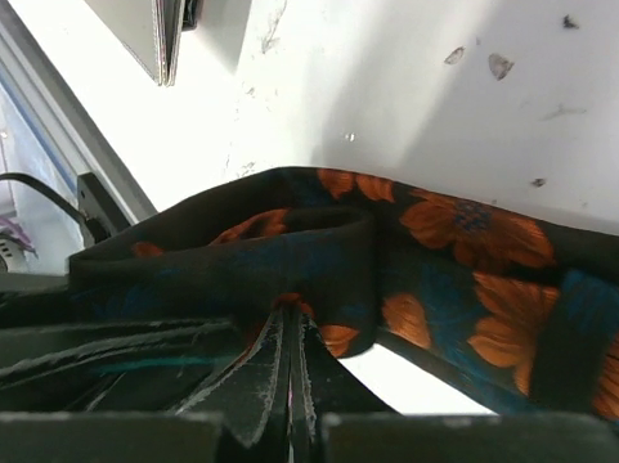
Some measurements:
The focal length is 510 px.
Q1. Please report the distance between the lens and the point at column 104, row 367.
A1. Around 11.2 cm.

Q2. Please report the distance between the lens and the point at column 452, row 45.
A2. Around 12.0 cm.

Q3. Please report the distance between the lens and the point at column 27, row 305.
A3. Around 11.5 cm.

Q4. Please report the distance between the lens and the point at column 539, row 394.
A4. Around 11.0 cm.

